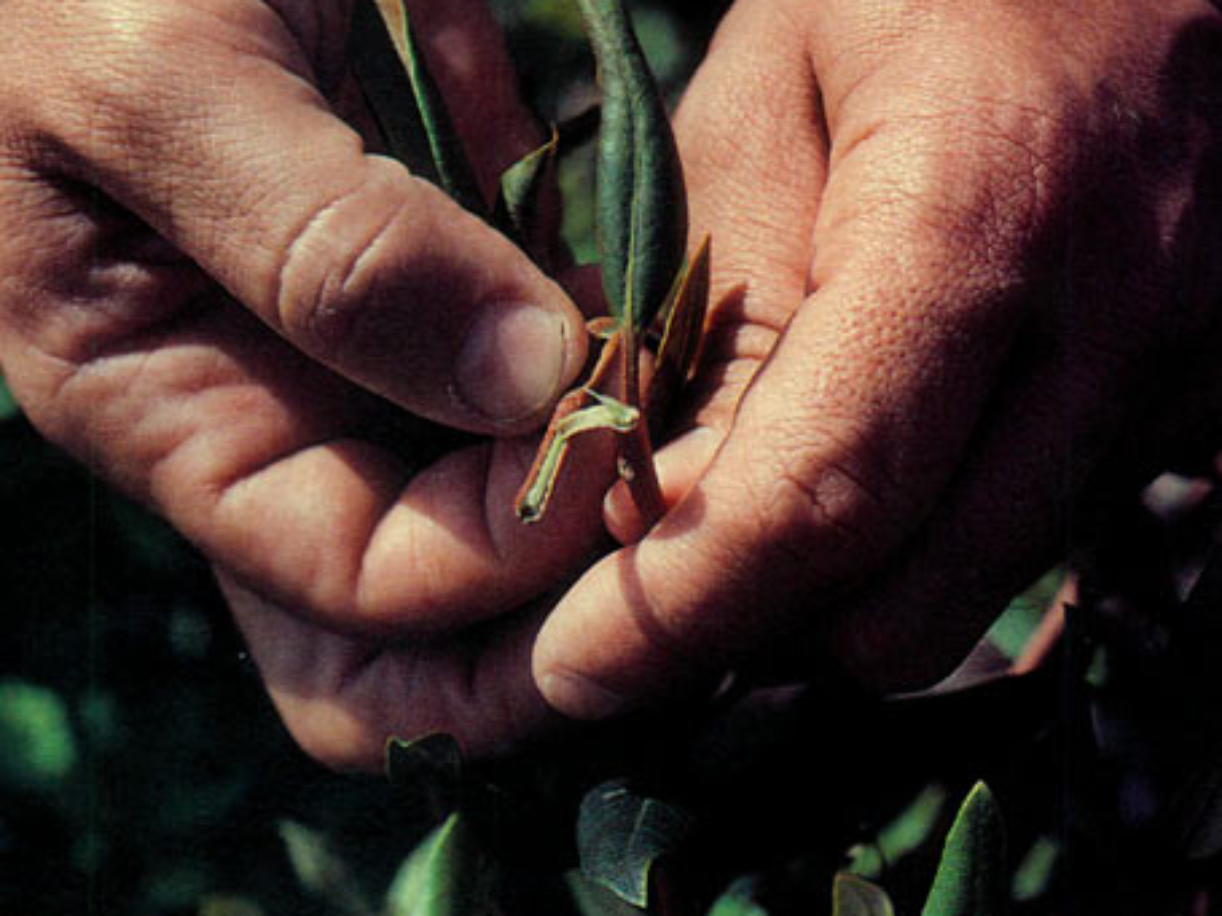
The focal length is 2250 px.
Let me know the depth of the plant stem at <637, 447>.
28.3cm
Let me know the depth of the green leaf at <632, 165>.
28.5cm
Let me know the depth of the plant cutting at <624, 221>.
28.6cm
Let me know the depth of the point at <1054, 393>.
30.4cm
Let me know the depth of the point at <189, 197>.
30.1cm
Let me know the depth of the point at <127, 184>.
30.7cm
